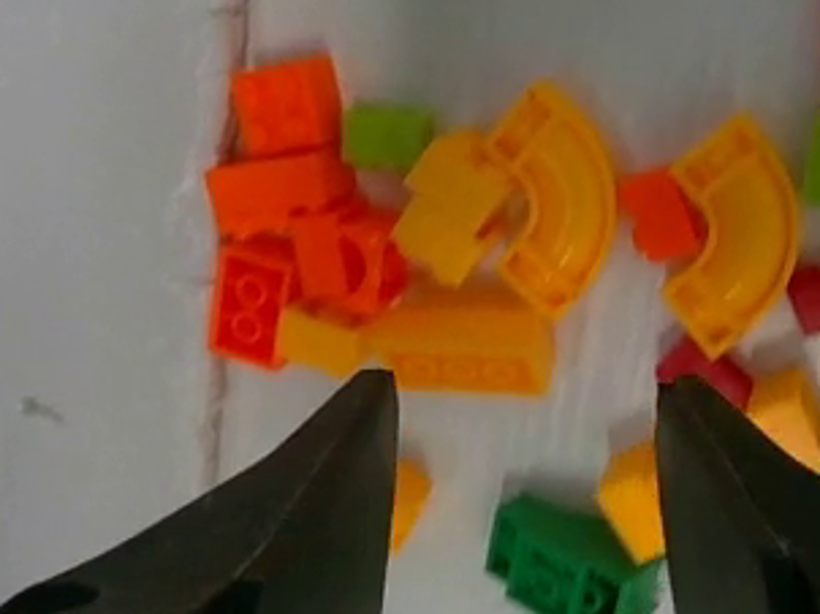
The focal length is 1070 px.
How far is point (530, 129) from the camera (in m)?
0.191
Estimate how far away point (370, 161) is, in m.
0.200
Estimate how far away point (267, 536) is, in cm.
9.0
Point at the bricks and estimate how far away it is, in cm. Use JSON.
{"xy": [552, 221], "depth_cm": 19.6}
